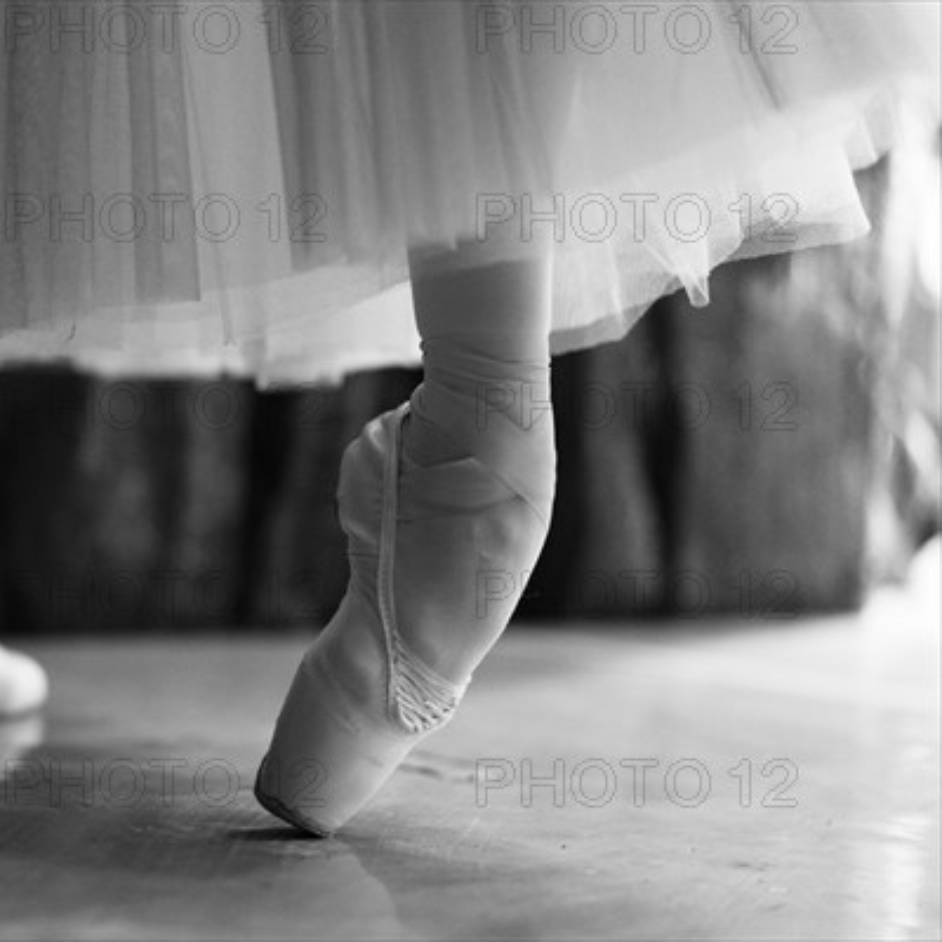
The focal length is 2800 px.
Prompt: How far into the scene is the ballet pointe shoe at (363, 637), counting from the camera? (Unit: metres)
Response: 1.38 meters, roughly.

Prompt: Looking at the picture, what's the actual width of the ballet pointe shoe at (363, 637)? (Unit: metres)
Response: Somewhere near 0.07 meters.

